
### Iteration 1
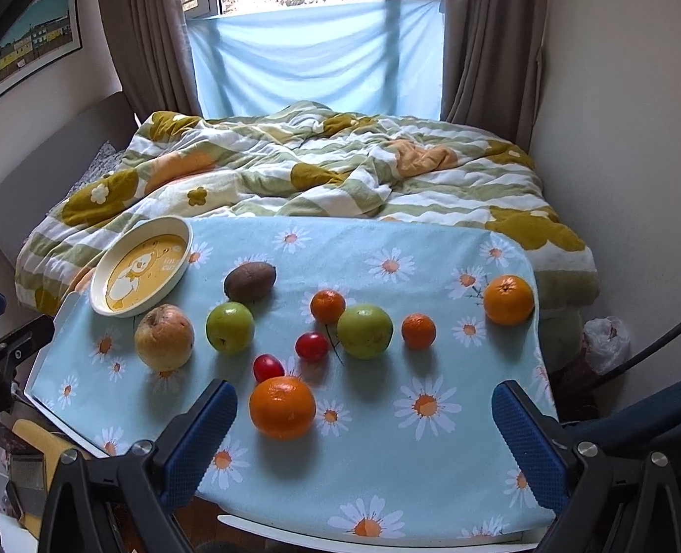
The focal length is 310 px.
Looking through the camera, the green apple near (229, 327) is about 281 mm away.
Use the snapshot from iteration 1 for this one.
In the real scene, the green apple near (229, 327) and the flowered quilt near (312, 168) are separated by 650 mm, point to point.

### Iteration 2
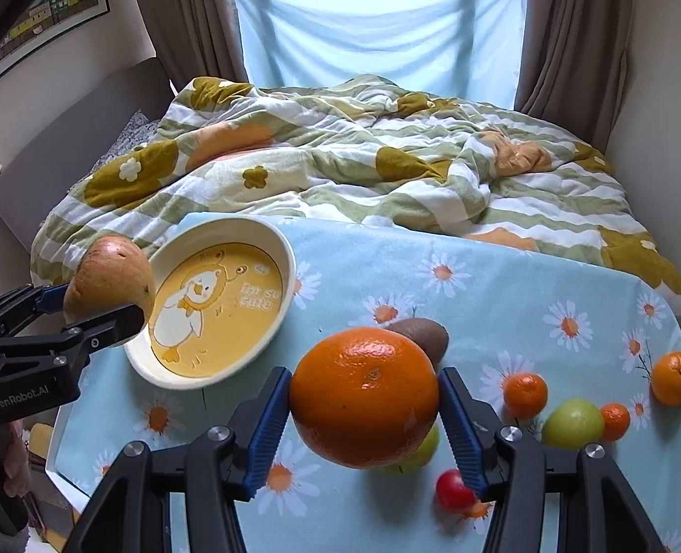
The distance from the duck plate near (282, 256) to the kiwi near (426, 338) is 158 mm.
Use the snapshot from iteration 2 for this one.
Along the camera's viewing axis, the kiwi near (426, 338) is 218 mm out.
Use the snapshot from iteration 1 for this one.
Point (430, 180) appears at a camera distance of 856 mm.
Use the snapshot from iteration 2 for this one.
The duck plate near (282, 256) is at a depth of 295 mm.
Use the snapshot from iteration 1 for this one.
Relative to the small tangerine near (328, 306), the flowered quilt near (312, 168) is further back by 514 mm.
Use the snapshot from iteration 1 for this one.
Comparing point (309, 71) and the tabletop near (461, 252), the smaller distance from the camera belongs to the tabletop near (461, 252).
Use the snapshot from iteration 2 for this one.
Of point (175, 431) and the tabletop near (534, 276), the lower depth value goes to point (175, 431).
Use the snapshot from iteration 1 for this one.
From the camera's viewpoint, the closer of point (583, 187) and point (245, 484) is point (245, 484).
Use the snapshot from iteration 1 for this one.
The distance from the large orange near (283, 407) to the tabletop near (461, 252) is 300 mm.
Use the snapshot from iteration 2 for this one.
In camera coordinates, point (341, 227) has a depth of 350 mm.
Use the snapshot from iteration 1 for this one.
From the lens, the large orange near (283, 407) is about 226 mm away.
